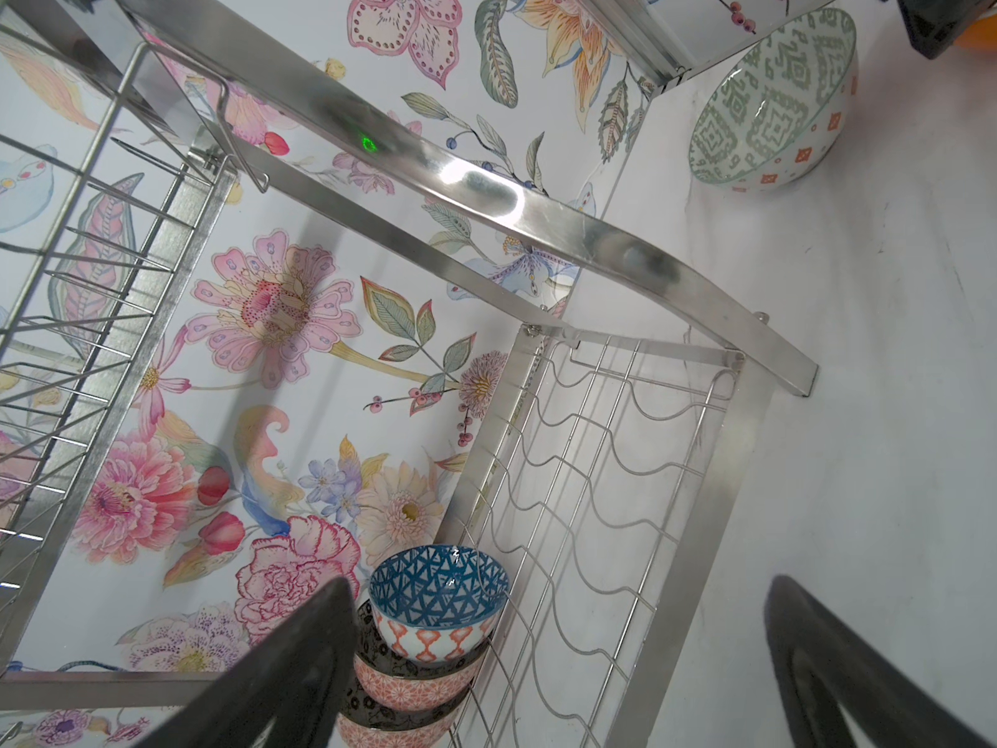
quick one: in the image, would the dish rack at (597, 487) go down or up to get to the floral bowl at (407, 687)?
down

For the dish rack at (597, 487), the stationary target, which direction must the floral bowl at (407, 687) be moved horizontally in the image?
right

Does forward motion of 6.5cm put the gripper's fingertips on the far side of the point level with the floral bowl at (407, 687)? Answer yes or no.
no

